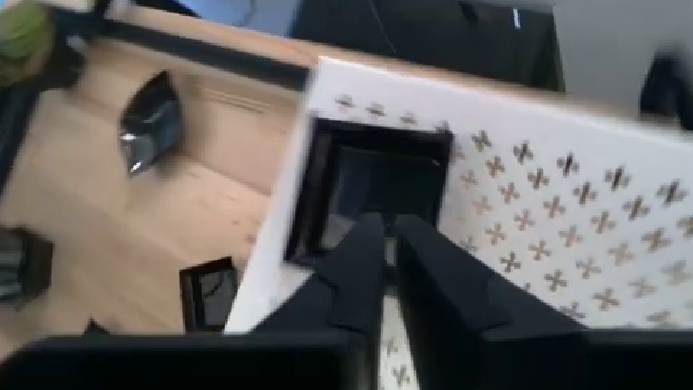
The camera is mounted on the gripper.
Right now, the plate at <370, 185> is 8.5 cm from the gripper tips.
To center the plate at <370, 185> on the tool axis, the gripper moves 0.2 cm left and 2.6 cm down.
